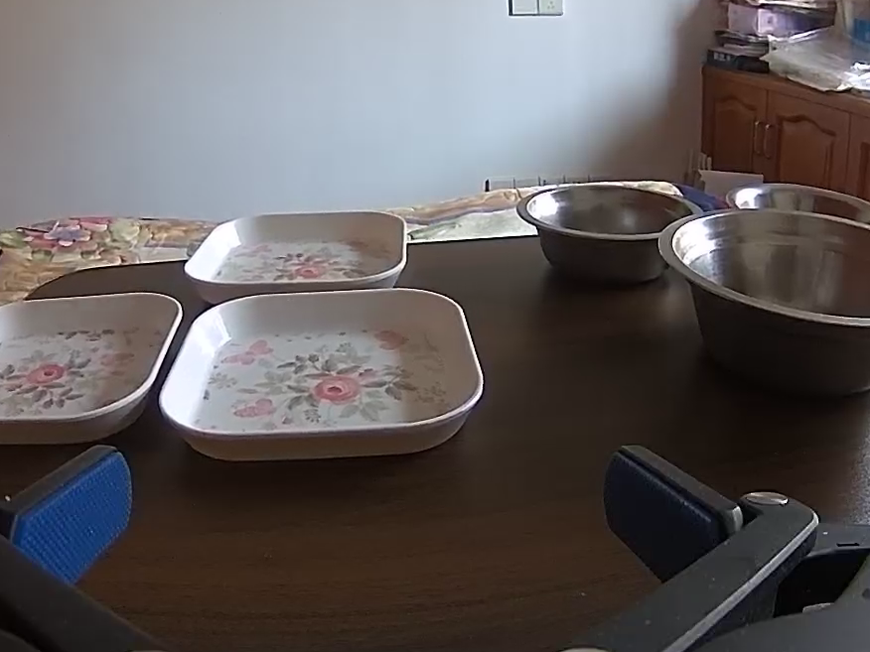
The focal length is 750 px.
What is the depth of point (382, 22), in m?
2.047
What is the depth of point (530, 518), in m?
0.266
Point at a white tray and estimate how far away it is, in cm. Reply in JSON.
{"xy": [378, 371], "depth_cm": 37.8}
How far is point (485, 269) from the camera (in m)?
0.503
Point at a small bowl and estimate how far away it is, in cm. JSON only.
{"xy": [633, 214], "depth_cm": 51.3}
